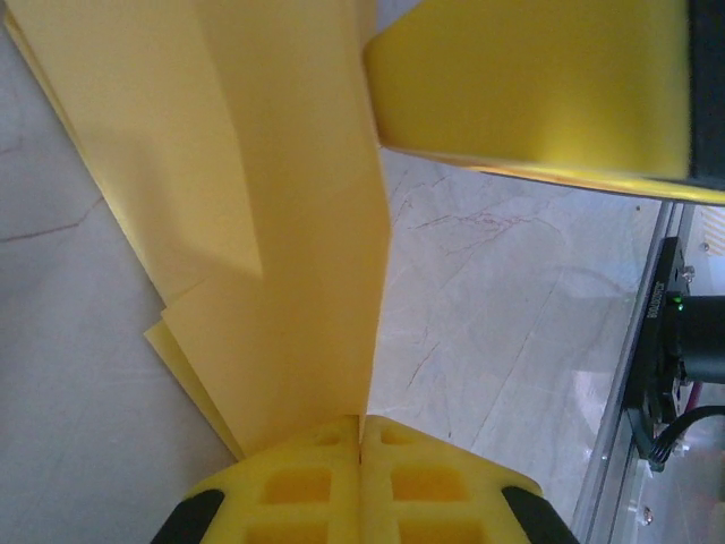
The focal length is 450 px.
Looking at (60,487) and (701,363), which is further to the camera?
(701,363)

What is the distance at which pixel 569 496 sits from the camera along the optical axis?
197mm

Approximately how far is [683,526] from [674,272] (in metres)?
0.22

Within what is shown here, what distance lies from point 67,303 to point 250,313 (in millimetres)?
30

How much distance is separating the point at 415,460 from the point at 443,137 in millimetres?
50

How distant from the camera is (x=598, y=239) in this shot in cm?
24.8

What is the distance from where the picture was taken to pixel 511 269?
16.6cm

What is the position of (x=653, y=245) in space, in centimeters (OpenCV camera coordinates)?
(23.7, -2.2, 35.1)

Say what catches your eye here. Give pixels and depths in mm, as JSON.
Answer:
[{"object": "paper", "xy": [272, 227], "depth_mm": 88}]

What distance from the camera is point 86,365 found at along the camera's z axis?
0.07 metres

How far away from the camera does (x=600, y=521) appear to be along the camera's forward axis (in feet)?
0.74

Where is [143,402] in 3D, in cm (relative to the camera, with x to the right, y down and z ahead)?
(-3.4, 2.1, 7.0)

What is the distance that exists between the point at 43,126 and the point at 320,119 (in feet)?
0.17

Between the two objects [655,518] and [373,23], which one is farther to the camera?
[655,518]

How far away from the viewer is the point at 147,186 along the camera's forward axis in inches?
2.84

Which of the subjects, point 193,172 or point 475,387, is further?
point 475,387

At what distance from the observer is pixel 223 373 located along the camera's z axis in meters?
0.08

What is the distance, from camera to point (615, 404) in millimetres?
254
